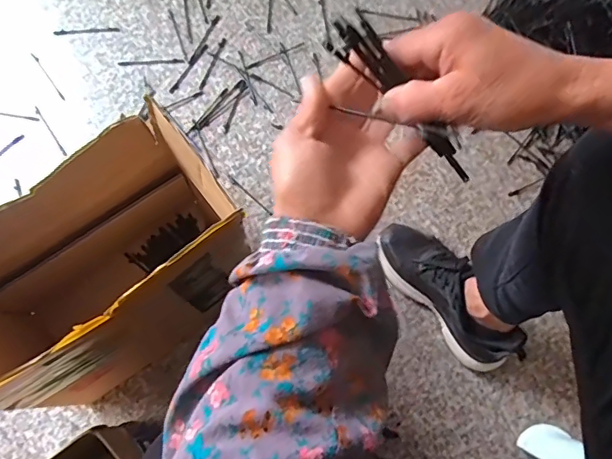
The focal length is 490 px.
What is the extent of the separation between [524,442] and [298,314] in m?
0.564

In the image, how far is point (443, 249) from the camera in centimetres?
71.1

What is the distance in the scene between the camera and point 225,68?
868 millimetres

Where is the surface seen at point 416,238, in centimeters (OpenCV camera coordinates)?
(16.2, 1.3, 71.5)

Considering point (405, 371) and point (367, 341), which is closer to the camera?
point (367, 341)

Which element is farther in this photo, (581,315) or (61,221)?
(61,221)

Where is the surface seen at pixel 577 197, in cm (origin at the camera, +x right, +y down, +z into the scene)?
(20.0, -2.3, 35.6)

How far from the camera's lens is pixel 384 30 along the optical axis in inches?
35.28

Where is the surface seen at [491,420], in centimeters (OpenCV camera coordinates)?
(26.5, 27.2, 69.2)

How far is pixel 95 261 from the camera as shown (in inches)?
29.07

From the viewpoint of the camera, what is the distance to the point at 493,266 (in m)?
0.561

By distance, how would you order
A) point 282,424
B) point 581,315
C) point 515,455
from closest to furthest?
1. point 282,424
2. point 581,315
3. point 515,455

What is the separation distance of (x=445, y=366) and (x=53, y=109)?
773mm

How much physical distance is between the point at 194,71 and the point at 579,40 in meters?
0.669

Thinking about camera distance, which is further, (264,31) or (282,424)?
(264,31)

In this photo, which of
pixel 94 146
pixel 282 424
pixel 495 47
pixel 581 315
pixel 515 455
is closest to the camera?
pixel 282 424

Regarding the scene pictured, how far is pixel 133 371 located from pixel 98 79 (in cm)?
51.4

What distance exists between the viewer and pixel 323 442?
23.9cm

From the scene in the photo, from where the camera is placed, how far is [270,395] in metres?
0.246

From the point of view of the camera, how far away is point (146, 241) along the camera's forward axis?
2.472 ft

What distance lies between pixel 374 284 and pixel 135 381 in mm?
558

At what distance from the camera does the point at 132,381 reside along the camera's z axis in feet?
2.302

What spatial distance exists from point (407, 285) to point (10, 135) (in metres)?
0.702
